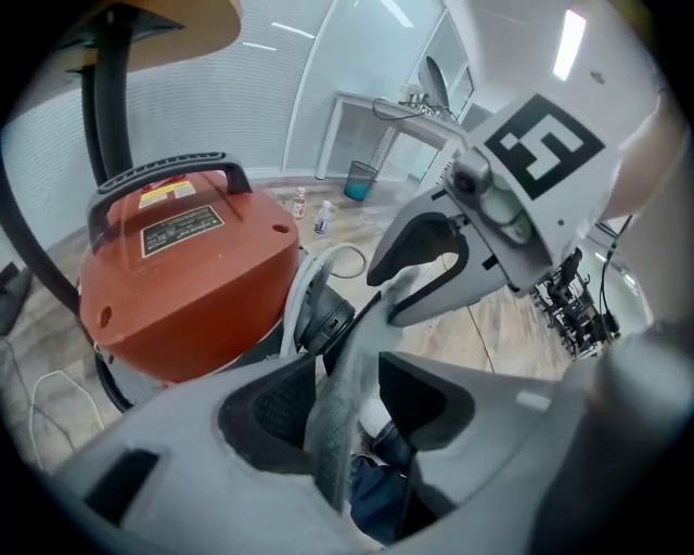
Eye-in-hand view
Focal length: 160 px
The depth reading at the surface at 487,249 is 9 centimetres.
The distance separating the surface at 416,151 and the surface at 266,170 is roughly 228 centimetres.
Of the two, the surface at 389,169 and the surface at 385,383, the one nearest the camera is the surface at 385,383.
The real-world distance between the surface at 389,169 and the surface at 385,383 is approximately 255 centimetres.
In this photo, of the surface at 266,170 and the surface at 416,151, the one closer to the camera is the surface at 266,170.
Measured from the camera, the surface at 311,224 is 88 centimetres away.
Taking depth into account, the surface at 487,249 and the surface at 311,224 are 88 centimetres apart.
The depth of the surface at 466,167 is 8 centimetres.
